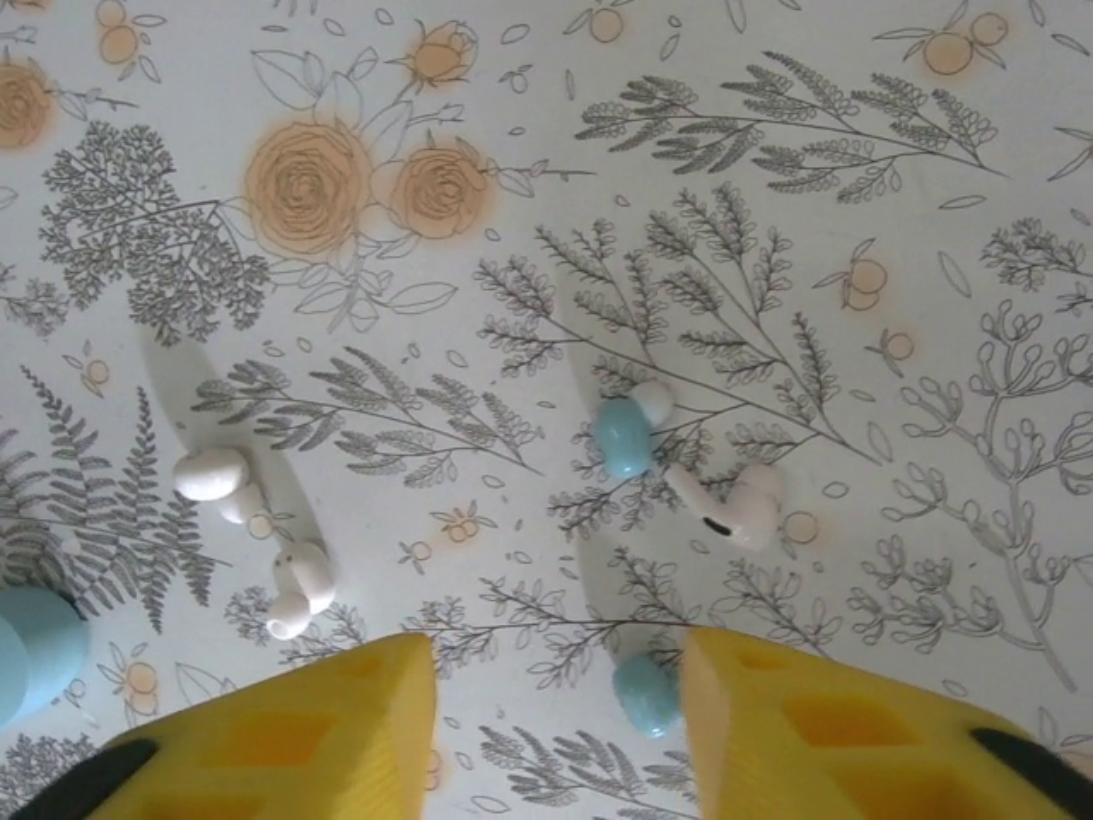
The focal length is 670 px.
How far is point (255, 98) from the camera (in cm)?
20.0
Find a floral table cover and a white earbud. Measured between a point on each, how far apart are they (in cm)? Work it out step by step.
Floral table cover: at (362, 243), depth: about 19.7 cm
White earbud: at (301, 568), depth: about 19.1 cm
Offset across the image: about 9.6 cm
Depth offset = 19.7 - 19.1 = 0.6 cm
Total distance = sqrt(offset across the image^2 + depth offset^2) = sqrt(9.6^2 + 0.6^2) = 9.6 cm
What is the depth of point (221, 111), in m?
0.202
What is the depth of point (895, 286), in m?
0.176
